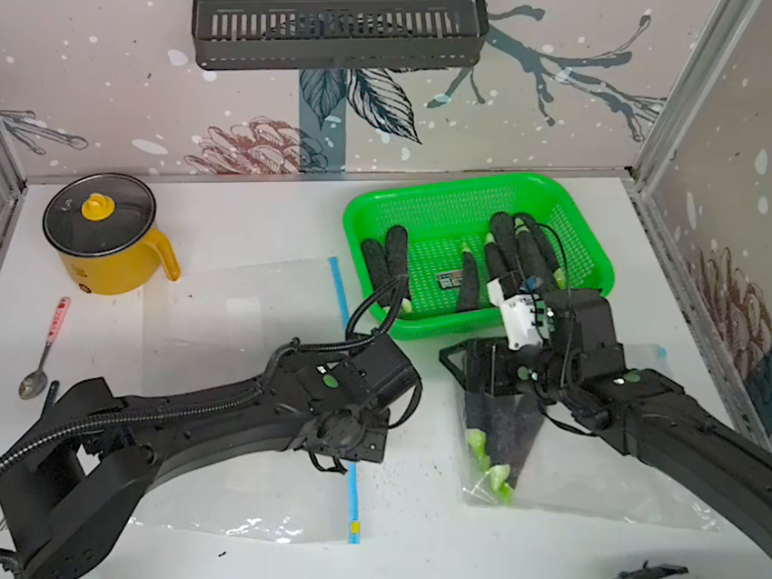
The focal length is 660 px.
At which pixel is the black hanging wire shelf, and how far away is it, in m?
(291, 22), 1.083 m
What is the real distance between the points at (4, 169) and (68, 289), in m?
0.307
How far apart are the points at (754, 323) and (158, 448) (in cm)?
91.5
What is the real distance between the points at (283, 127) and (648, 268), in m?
0.675
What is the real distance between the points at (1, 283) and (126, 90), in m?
0.384
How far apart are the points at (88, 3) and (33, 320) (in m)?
0.500
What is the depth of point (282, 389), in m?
0.586
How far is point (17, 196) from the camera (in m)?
1.262
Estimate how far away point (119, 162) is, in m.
1.251
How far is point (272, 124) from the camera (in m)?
1.203
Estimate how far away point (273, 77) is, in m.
1.127
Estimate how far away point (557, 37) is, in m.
1.073
